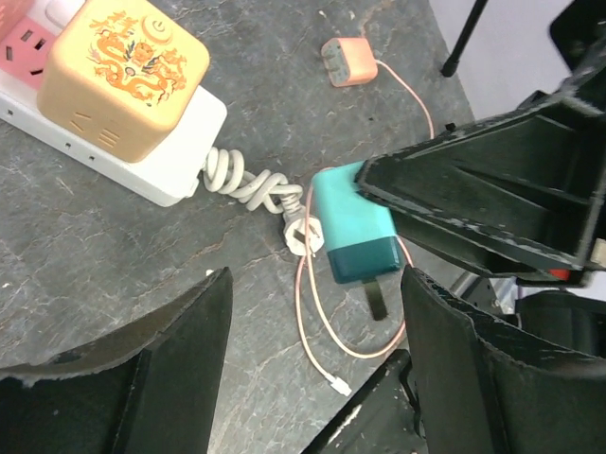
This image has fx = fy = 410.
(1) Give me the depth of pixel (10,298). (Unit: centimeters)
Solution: 21.6
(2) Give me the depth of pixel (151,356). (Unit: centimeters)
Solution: 7.8
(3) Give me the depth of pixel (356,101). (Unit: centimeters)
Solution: 41.7
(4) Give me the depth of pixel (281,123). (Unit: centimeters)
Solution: 35.0
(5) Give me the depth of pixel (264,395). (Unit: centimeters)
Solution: 29.3
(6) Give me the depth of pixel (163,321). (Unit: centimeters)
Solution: 9.6
